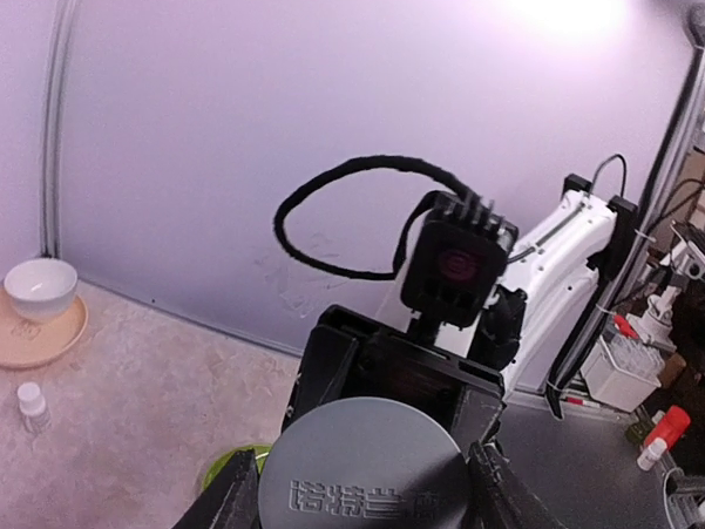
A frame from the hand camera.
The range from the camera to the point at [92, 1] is 50.5 centimeters.
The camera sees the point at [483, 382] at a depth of 18.0 centimeters.
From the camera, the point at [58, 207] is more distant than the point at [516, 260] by 30.8 centimeters.
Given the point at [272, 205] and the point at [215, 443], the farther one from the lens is the point at [272, 205].
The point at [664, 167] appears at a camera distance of 51.0 centimeters.
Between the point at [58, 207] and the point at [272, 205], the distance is 45.5 centimeters.
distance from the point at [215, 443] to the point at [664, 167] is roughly 75.4 centimeters
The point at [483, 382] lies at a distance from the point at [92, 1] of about 77.9 centimeters.
